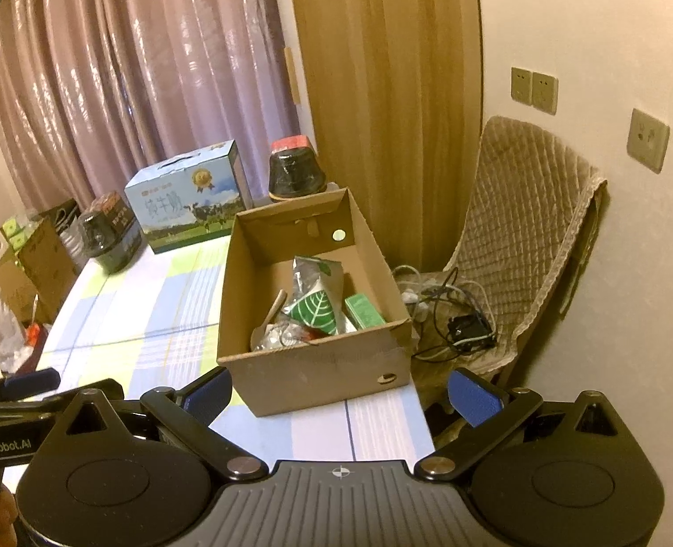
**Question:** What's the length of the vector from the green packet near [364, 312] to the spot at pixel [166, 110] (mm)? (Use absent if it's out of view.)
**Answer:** approximately 1556 millimetres

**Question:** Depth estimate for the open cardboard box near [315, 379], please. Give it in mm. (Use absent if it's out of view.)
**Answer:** approximately 374 millimetres

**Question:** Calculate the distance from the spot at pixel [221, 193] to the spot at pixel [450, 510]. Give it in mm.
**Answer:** approximately 764 millimetres

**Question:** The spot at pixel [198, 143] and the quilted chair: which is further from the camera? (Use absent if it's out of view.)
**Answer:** the spot at pixel [198, 143]

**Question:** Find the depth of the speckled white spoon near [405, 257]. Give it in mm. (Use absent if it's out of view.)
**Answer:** absent

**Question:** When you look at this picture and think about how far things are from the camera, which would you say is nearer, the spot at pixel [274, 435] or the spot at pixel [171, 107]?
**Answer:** the spot at pixel [274, 435]

